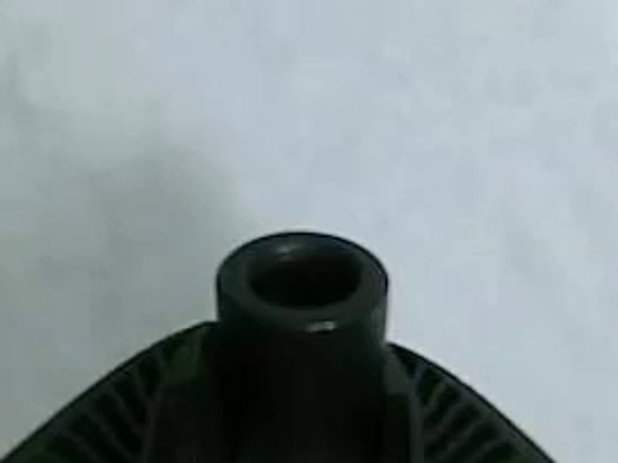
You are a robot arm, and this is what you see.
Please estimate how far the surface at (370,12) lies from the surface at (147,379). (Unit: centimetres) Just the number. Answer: 6.3
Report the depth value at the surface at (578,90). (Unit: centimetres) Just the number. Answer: 14.9
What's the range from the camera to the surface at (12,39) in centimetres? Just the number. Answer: 15.3
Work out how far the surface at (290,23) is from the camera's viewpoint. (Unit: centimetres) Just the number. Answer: 15.1
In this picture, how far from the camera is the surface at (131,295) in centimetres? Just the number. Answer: 15.3
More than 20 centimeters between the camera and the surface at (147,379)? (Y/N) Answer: N
